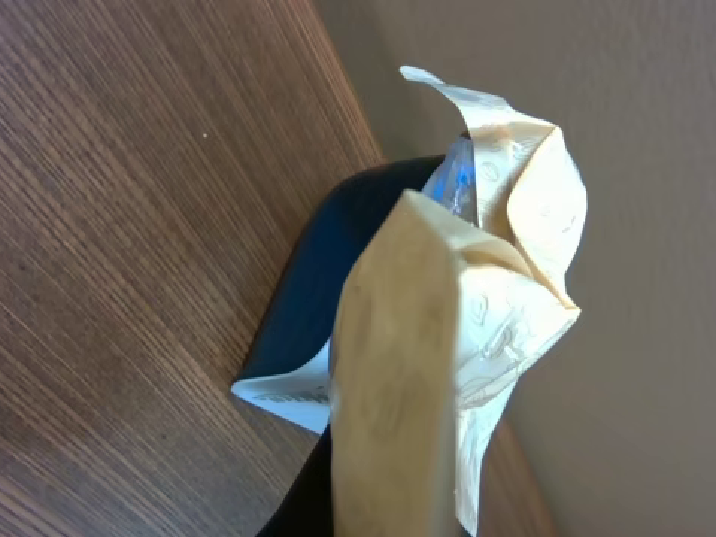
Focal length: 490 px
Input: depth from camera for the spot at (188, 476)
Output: ~19.0 centimeters
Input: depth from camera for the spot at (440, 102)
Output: ~27.5 centimeters
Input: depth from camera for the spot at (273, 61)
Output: ~23.3 centimeters
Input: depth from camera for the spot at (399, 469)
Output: ~6.3 centimeters
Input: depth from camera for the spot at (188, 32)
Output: ~20.0 centimeters
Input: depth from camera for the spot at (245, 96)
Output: ~21.9 centimeters
